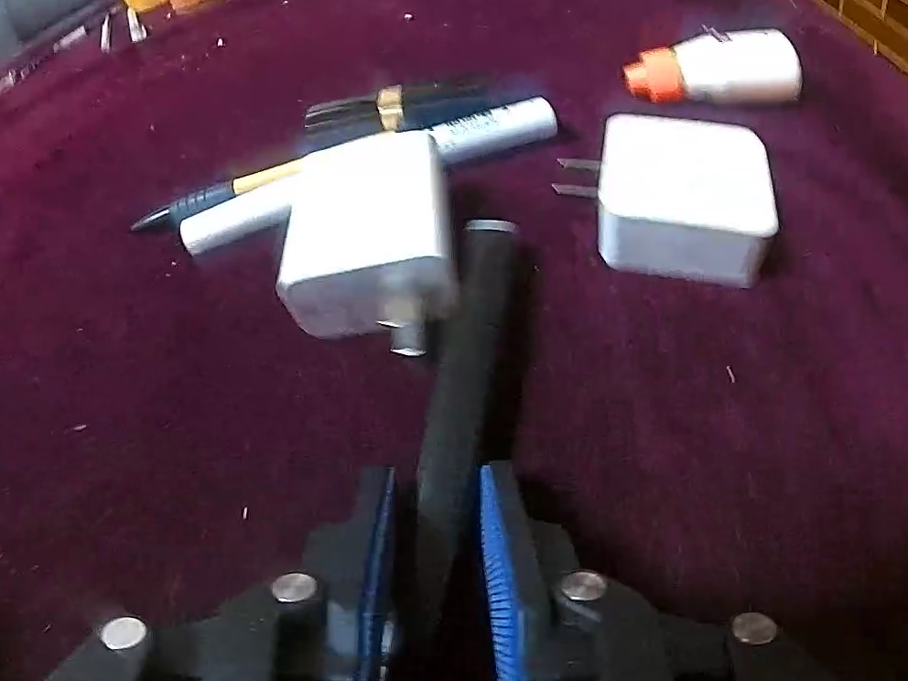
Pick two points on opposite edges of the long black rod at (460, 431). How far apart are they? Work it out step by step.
Physical span ≈ 1.4 cm
Edges: (426, 424), (483, 436)
Span in pixels = √((483 − 426)² + (436 − 424)²) = 58 px
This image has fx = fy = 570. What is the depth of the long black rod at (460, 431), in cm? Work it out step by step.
Distance from the camera = focal length × physical span / span in pixels = 570 × 1.4 / 58 = 13.8 cm
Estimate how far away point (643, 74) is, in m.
0.190
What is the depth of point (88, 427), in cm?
16.5
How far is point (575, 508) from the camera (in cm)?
12.2
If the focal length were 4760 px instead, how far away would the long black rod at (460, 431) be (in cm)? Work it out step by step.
Distance from the camera = focal length × physical span / span in pixels = 4760 × 1.4 / 58 = 114.9 cm
